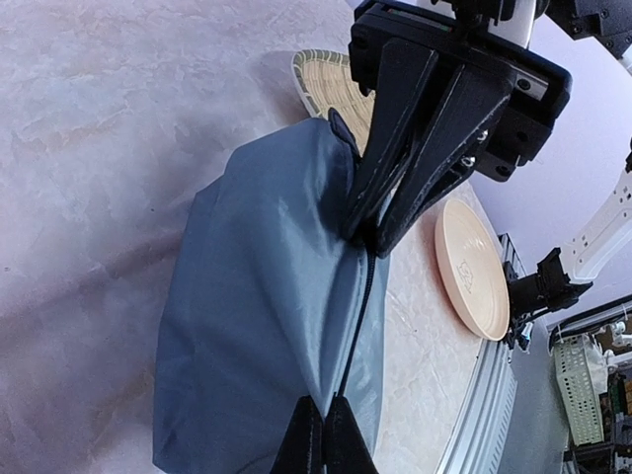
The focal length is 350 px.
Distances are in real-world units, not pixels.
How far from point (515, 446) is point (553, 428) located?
277 mm

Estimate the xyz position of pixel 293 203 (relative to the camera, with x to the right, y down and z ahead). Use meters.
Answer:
(-0.008, -0.011, 0.118)

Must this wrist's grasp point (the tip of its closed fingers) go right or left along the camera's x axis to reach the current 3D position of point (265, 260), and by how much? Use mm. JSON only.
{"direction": "left", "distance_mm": 18}

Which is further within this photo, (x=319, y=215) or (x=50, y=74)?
(x=50, y=74)

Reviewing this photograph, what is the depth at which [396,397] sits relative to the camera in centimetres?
26.6

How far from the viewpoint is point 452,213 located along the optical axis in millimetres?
450

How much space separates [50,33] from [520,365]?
28.43 inches

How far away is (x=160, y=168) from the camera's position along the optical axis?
19.9cm

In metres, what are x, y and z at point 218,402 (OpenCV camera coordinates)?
(-0.036, 0.060, 0.115)

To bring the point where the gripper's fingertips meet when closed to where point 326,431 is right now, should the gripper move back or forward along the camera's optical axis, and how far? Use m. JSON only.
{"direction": "back", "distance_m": 0.020}

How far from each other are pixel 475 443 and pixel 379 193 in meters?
0.36

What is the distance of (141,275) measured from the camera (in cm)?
16.8

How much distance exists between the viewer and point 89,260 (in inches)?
5.92

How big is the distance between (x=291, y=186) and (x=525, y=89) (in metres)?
0.11

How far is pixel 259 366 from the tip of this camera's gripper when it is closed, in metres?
0.02

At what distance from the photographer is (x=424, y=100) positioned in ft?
0.38

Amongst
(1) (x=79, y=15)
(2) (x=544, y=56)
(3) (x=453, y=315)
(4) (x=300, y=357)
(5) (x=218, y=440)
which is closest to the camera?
(4) (x=300, y=357)

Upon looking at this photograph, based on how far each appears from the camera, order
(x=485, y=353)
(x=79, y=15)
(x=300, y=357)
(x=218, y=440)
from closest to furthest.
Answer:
(x=300, y=357)
(x=218, y=440)
(x=79, y=15)
(x=485, y=353)

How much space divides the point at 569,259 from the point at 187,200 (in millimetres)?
515

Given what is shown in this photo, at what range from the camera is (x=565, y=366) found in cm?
62.9

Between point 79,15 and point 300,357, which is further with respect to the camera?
point 79,15

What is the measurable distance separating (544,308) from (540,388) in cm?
20.0

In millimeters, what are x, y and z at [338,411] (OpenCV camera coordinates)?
(5, 44, 81)

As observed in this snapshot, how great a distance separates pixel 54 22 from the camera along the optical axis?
168 millimetres

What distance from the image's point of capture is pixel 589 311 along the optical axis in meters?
0.64

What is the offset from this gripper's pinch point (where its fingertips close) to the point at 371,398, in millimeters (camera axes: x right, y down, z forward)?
(18, 5, 17)

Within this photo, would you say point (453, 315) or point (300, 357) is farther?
point (453, 315)
